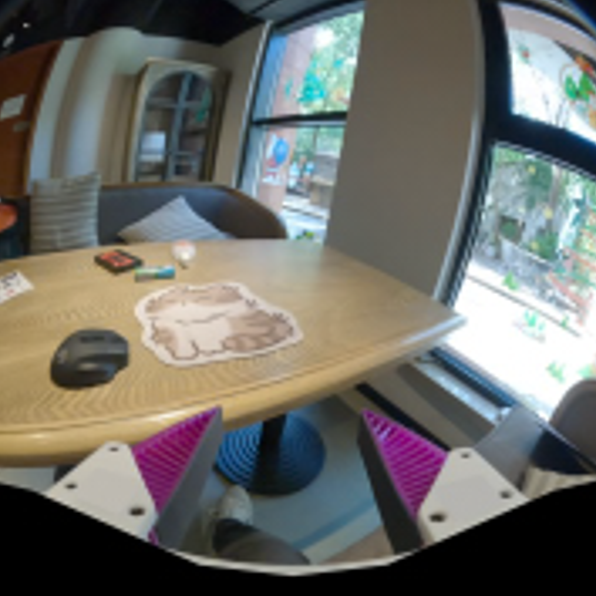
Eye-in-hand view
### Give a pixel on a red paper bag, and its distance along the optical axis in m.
red paper bag not visible

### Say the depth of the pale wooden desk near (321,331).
0.49 m

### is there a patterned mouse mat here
yes

